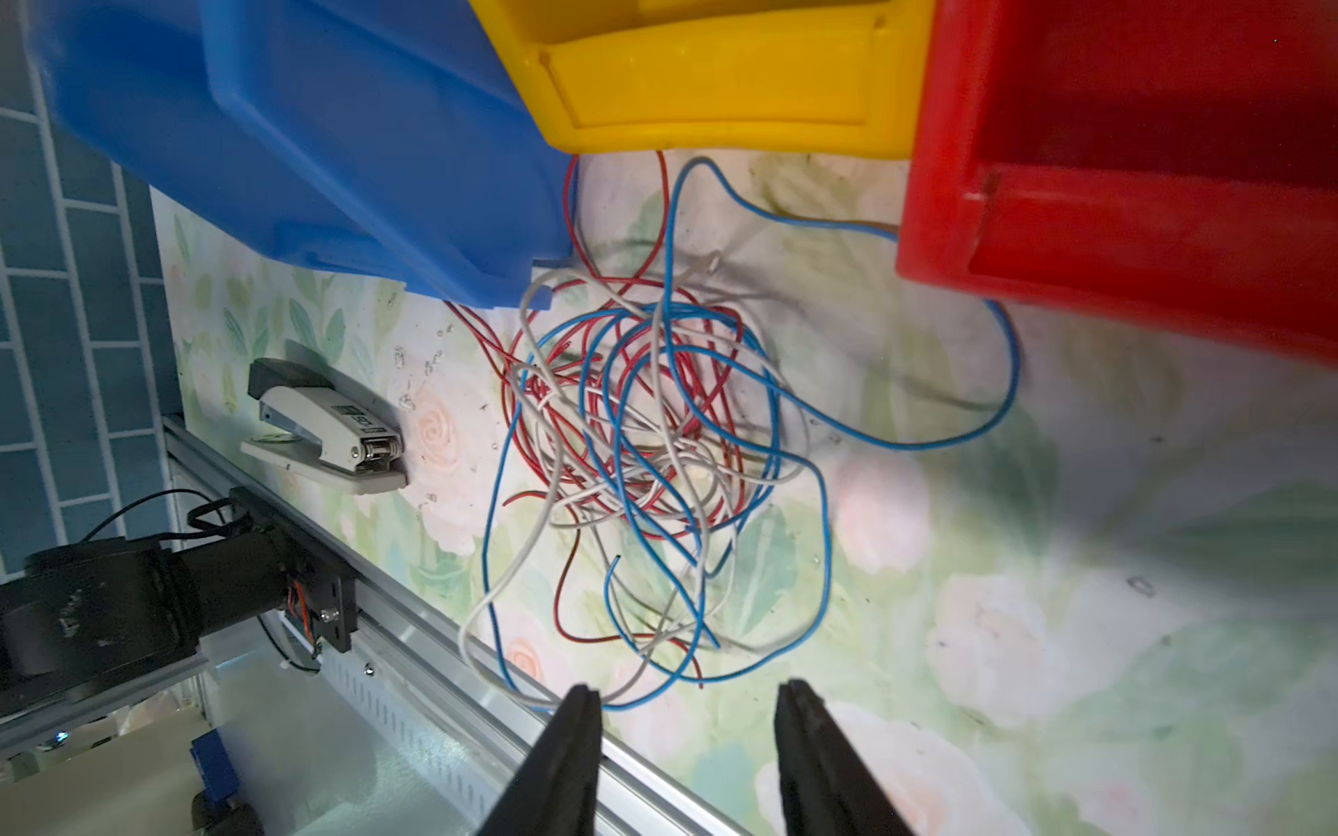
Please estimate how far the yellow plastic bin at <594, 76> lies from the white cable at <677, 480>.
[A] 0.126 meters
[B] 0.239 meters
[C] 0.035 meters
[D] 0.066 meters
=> A
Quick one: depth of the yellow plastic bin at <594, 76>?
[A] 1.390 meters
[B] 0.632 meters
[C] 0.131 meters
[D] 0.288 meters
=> C
